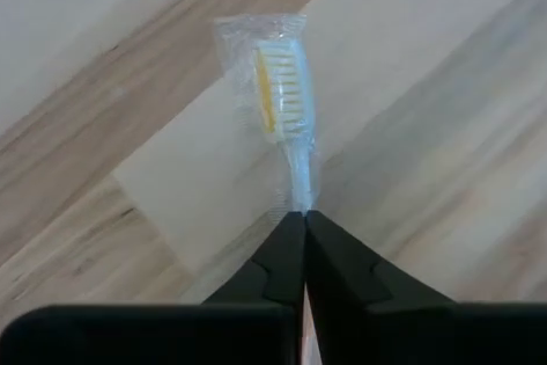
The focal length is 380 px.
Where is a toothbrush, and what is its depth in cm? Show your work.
Location: (283, 74)
Edge pixels: (263, 129), (314, 122)
Span in the image = sqrt((314 - 263)^2 + (129 - 122)^2) = 51 px
True span ≈ 1.7 cm
Depth = focal length * true span / span in the image = 380 * 1.7 / 51 = 12.7 cm
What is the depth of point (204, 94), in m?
0.127
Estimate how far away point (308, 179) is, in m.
0.124
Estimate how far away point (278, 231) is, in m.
0.090
